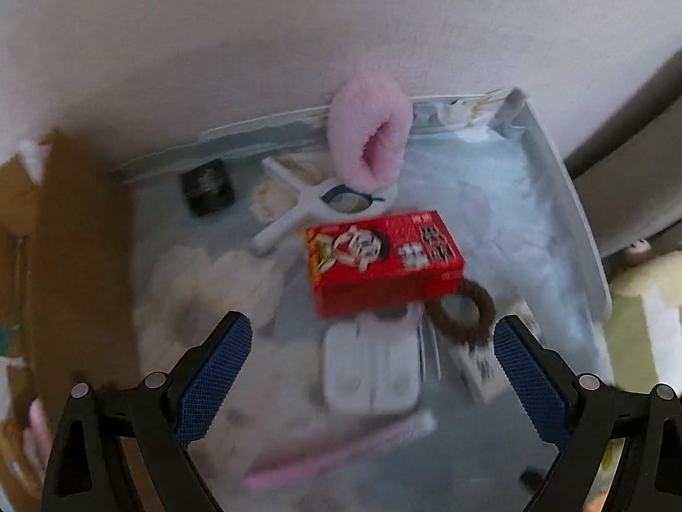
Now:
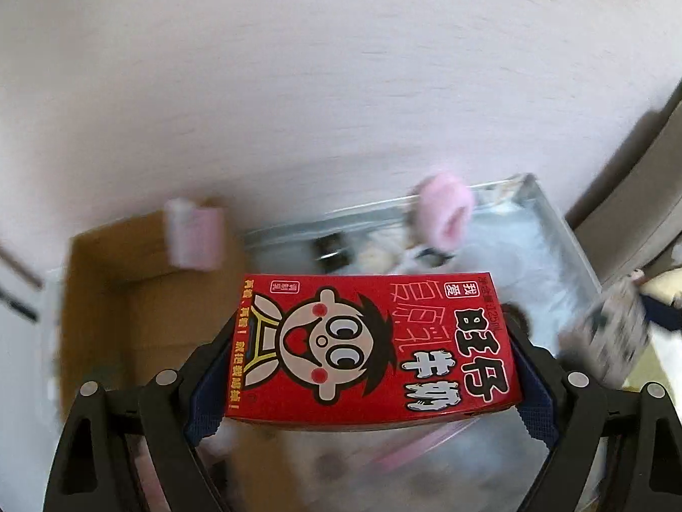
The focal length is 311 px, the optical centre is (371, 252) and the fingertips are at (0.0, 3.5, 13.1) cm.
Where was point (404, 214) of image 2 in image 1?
[312, 133]
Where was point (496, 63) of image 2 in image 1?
out of view
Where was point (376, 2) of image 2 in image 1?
out of view
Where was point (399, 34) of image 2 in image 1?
out of view
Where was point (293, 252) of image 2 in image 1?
[164, 190]
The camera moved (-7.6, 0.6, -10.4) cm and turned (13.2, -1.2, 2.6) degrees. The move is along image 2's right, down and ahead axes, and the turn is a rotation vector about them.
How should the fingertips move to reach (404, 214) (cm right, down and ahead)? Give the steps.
In image 1: (312, 133)
Lens distortion: small
With the camera's turn undone = (312, 133) rotated by (-13.2, 1.2, -2.6) degrees = (318, 212)
Shift in x = 318 - 404 = -86 px
Pixels from centre = 318 - 371 = -53 px
Depth = (focal length * move right - pixels from centre * move ahead) / shift = (311 * (-7.6) - (-53) * (-10.4)) / (-86) = (-2363.6 - 551.2) / (-86) = -2914.8 / (-86) = 33.9 cm
Right of the camera = (x - centre x) * depth / focal length = (404 - 371) * 33.9 / 311 = 3.6 cm
Down from the camera = (y - centre y) * depth / focal length = (214 - 252) * 33.9 / 311 = -4.1 cm
Offset = (right, down, depth) - fingertips = (3.6, -4.1, 33.9) - (0.0, 3.5, 13.1) = (3.6, -7.6, 20.8) cm
Is that point where the fingertips would close? no
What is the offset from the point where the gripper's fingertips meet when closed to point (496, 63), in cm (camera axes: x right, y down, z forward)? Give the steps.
In image 1: out of view, so can't triangulate
Depth ~ 21.7 cm
Right of the camera ~ 10.8 cm
Down from the camera ~ -16.4 cm
Offset = (right, down, depth) - fingertips = (10.8, -16.4, 21.7) - (0.0, 3.5, 13.1) = (10.8, -19.9, 8.6) cm
Is that point where the fingertips would close? no
